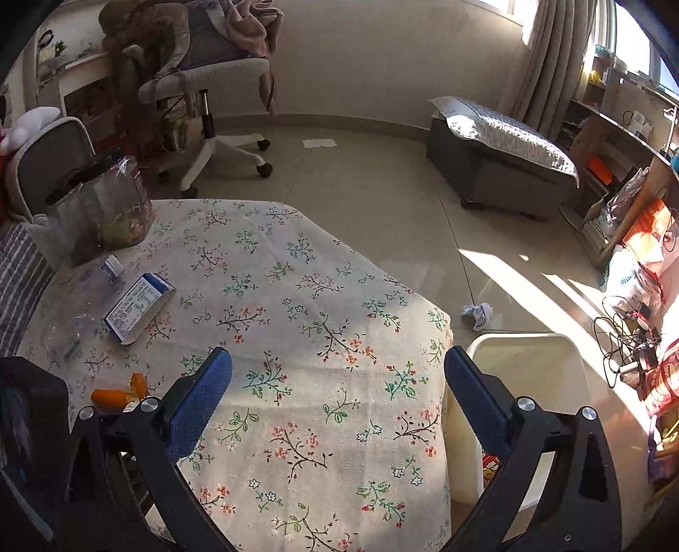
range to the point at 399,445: 18.8 cm
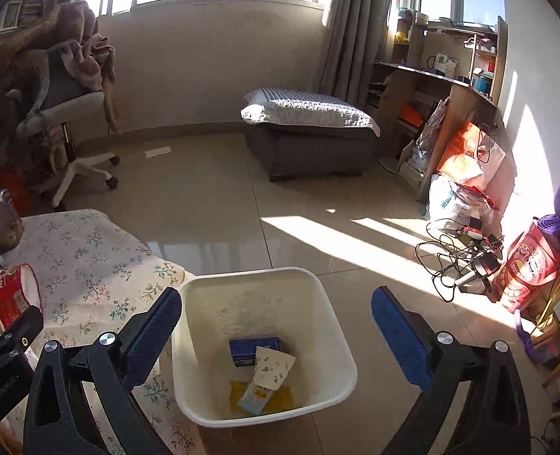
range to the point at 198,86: 138.4 cm
